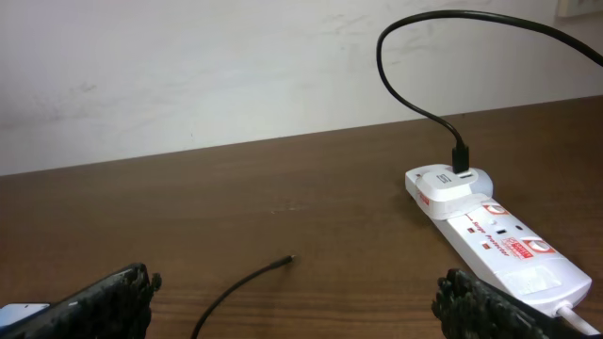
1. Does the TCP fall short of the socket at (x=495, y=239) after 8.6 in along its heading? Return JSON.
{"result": false}
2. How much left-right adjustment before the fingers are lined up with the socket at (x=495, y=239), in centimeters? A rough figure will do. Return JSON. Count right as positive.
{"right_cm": 17}
